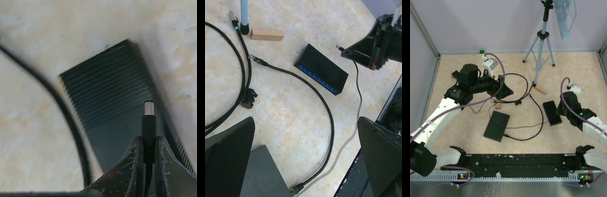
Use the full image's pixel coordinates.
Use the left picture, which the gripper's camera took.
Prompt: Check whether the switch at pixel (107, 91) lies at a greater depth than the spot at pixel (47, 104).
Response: no

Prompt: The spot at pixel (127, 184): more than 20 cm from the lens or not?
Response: no

